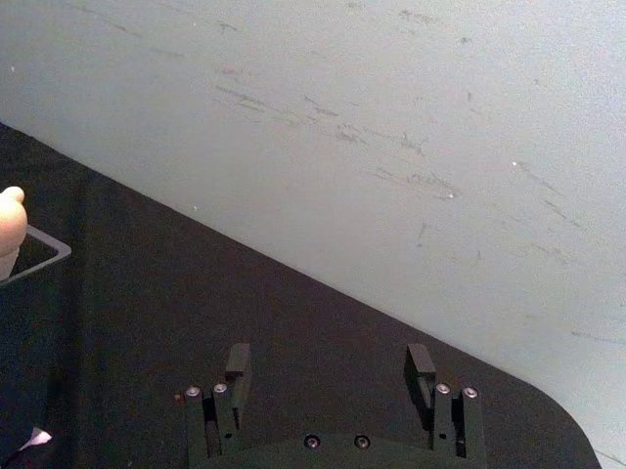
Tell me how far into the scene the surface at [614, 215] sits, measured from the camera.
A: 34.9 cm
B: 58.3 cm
A
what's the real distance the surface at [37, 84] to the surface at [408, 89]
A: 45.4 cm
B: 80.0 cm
A
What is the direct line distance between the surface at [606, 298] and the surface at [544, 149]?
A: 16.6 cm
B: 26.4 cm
A
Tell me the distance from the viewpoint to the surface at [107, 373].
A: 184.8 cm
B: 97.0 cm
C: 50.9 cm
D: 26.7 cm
D
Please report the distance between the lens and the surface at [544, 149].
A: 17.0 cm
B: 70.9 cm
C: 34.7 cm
C
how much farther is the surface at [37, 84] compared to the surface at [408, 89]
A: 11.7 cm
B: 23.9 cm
A
